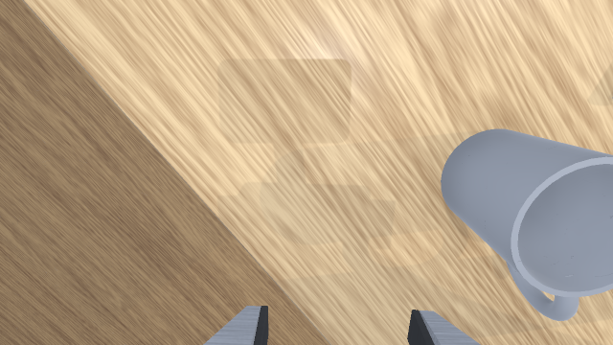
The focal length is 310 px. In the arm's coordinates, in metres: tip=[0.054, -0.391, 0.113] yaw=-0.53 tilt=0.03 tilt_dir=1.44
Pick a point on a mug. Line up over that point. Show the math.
Mug: pixel (554, 222)
Where the gripper would land: (322, 174)
Gap right in the image ≈ 0.141 m
Gap up in the image ≈ -0.017 m
Image right, in the arm's axes = (cos(yaw), sin(yaw)) = (cos(-0.53), sin(-0.53)) = (0.863, -0.506)
Image up, in the arm's axes = (-sin(yaw), cos(yaw)) = (0.506, 0.863)
Move = gap right × image right + gap up × image up = 0.141 × (0.863, -0.506) + (-0.017) × (0.506, 0.863) = (0.113, -0.086) m
New position = tip + move = (0.054, -0.391) + (0.113, -0.086) = (0.167, -0.477) m
Length of the move = √(0.113² + (-0.086)²) = 0.142 m
Lined up to begin with (within 0.02 m)? 0.142 ≥ 0.02, so no
